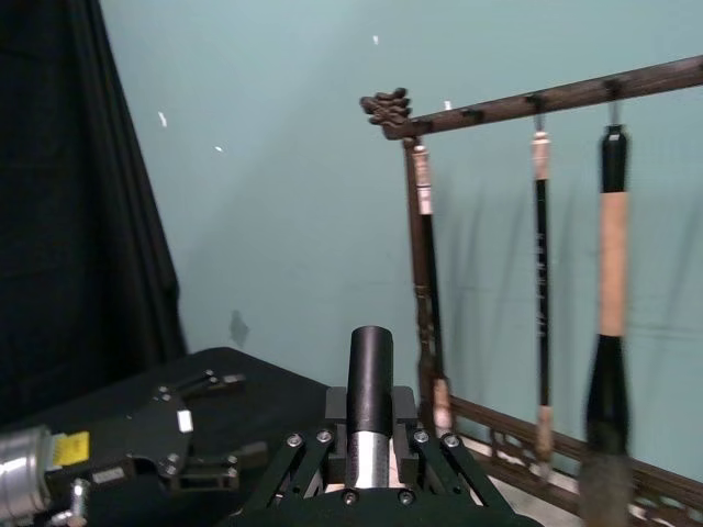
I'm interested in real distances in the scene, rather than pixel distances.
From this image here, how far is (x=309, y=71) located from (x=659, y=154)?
0.381m

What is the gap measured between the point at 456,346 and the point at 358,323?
5.54 inches

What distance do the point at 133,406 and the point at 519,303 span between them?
552 mm

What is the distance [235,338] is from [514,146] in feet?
1.955

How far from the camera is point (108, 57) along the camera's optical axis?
845 mm

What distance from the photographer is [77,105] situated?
829 millimetres

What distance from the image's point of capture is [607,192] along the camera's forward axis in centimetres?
23.1

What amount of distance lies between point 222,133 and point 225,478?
52.4 cm

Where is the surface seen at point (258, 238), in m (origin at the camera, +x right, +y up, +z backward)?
(-0.140, 0.039, -0.671)

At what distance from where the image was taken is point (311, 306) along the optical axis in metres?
0.623

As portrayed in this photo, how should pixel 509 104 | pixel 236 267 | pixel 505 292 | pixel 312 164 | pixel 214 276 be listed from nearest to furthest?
pixel 509 104
pixel 505 292
pixel 312 164
pixel 236 267
pixel 214 276

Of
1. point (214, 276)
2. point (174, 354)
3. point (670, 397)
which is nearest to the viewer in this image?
point (670, 397)

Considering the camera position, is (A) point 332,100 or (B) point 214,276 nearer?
(A) point 332,100

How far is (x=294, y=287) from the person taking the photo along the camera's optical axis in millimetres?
639

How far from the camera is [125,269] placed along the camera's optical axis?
0.852 m

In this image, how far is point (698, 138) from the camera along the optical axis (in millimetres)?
294

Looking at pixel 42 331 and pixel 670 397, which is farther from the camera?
pixel 42 331

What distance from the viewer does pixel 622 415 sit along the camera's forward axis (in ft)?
0.817

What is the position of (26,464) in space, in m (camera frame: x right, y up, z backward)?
(-0.210, -0.131, -0.279)

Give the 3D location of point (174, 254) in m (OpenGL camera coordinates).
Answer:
(-0.357, 0.019, -0.881)

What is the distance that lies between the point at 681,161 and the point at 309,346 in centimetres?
49.4

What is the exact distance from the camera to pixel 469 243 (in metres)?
0.431

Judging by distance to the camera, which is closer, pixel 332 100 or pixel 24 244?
pixel 332 100
